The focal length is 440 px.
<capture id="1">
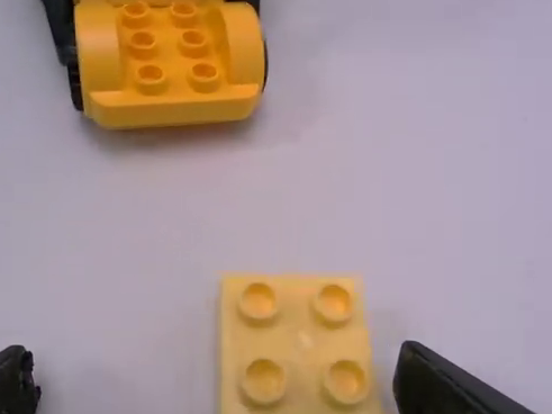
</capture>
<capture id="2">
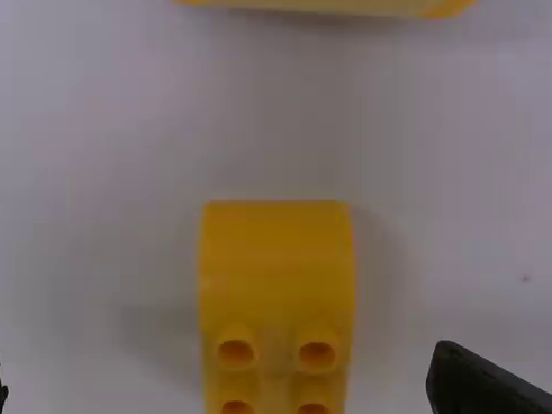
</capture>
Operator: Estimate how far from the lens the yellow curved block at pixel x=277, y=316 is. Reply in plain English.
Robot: That's 8.5 cm.
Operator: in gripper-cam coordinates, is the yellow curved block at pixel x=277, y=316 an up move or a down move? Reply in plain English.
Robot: It's up.
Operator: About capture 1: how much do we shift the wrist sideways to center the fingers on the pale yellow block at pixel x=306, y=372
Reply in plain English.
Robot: 1.9 cm right.
